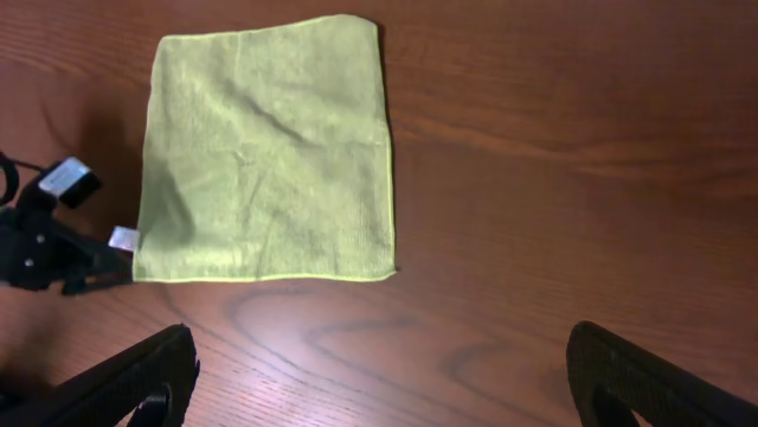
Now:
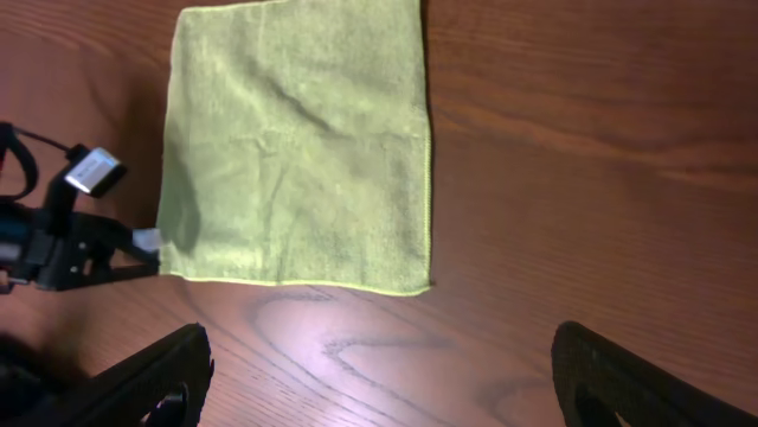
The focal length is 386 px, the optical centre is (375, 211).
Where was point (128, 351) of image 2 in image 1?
[103, 360]
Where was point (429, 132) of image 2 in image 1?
[389, 140]
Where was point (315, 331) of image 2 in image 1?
[293, 321]
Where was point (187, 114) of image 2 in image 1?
[167, 130]
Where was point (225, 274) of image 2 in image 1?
[206, 274]
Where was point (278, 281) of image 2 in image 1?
[257, 277]
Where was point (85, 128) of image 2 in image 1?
[56, 146]
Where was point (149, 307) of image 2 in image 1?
[126, 314]
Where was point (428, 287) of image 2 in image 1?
[394, 272]
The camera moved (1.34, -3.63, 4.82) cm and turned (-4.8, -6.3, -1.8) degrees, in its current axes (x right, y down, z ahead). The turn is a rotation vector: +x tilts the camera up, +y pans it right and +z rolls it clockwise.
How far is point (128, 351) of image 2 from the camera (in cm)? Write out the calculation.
In image 1: (103, 360)
Lens distortion: small
Corrected for the turn = (103, 360) rotated by (4.8, 6.3, 1.8) degrees = (165, 308)
Disparity in y = 308 - 351 = -43 px
Pixels from centre = 308 - 211 = 97 px
Depth = (focal length * move down - pixels from centre * move ahead) / disparity = (386 * (-3.63) - 97 * 4.82) / (-43) = (-1401.18 - 467.54) / (-43) = -1868.72 / (-43) = 43.5 cm
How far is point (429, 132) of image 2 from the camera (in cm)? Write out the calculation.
In image 1: (389, 140)
Lens distortion: small
Corrected for the turn = (389, 140) rotated by (4.8, 6.3, 1.8) degrees = (435, 106)
Disparity in y = 106 - 132 = -26 px
Pixels from centre = 106 - 211 = -105 px
Depth = (focal length * move down - pixels from centre * move ahead) / disparity = (386 * (-3.63) - (-105) * 4.82) / (-26) = (-1401.18 - (-506.1)) / (-26) = -895.08 / (-26) = 34.4 cm
